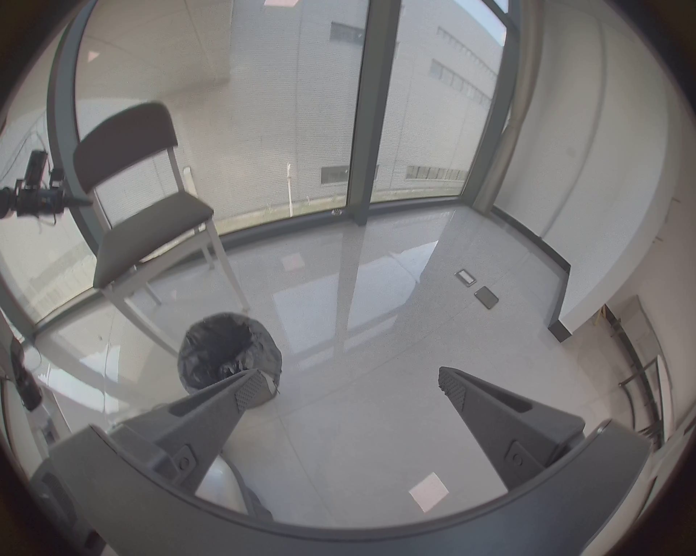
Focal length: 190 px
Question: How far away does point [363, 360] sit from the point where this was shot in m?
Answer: Looks like 0.638 meters.

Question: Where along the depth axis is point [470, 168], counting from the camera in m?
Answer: Approximately 1.628 meters.

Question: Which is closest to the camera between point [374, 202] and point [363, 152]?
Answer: Point [363, 152].

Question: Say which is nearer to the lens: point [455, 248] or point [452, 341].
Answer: Point [452, 341] sits closer.

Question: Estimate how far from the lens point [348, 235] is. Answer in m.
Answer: Estimated at 1.146 meters.

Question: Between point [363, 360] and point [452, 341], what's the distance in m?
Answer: approx 0.390 meters

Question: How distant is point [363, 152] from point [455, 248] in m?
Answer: About 0.866 meters apart.

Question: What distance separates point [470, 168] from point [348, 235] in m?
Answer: Approximately 1.691 meters.

